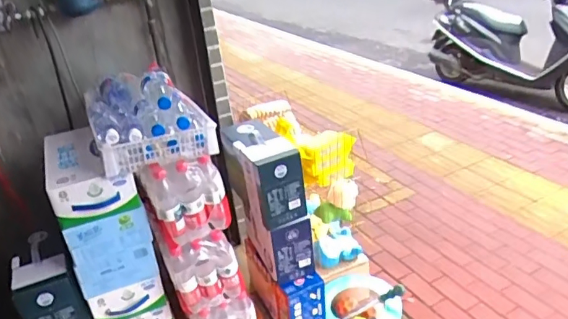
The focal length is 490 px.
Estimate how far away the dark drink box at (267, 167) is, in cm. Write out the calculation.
Endpoints: (245, 121), (299, 218)
Physical span ~ 33.2 cm
Span in the image = sqrt((299 - 245)**2 + (218 - 121)**2) = 111 px
Distance = focal length * physical span / span in the image = 490 * 33.2 / 111 = 146.6 cm
